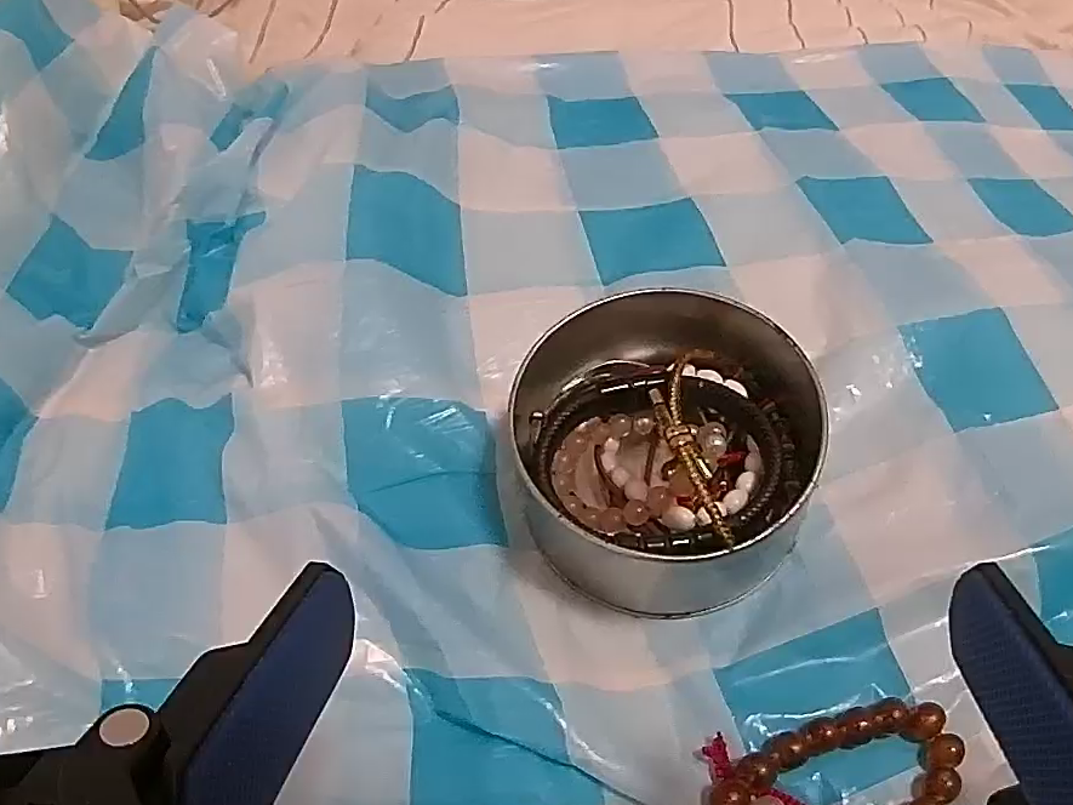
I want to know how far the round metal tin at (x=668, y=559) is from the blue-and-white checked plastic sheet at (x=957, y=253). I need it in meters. 0.230 m.
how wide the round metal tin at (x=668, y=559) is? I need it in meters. 0.095 m.
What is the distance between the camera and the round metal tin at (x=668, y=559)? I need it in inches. 7.6 in.
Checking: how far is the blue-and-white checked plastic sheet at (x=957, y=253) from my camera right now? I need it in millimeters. 338 mm.
